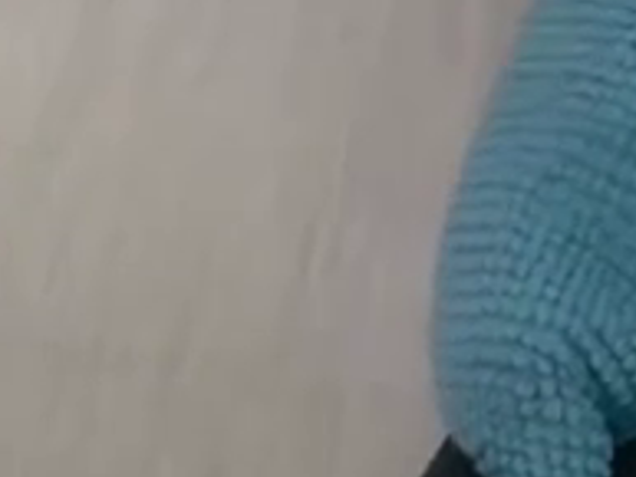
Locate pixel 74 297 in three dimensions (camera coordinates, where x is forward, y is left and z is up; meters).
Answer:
(0.130, 0.028, -0.007)

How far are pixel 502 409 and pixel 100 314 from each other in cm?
5.7

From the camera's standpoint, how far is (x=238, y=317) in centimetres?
12.1

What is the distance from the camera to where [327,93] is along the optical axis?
0.125 m

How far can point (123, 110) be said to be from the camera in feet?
0.440

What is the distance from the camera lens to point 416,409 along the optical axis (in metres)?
0.111

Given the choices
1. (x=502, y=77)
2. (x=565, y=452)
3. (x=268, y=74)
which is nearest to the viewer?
(x=565, y=452)

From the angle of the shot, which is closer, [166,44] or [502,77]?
[502,77]

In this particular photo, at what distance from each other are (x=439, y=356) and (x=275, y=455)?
0.093ft

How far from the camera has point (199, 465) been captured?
0.119m

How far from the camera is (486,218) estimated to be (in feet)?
0.320

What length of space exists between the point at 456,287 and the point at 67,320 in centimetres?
5.3

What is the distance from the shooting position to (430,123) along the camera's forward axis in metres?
0.120

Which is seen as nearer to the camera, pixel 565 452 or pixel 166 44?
pixel 565 452

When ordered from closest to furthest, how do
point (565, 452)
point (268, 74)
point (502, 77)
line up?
point (565, 452) < point (502, 77) < point (268, 74)

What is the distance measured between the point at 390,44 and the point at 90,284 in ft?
0.147

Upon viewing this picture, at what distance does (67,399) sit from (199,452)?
0.059 feet

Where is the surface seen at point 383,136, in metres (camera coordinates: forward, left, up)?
(0.121, -0.008, 0.011)

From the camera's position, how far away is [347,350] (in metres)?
0.116

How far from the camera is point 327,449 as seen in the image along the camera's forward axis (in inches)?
4.48

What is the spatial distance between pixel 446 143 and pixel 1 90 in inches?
2.32

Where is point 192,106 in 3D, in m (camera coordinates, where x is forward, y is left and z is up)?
(0.131, 0.014, 0.015)
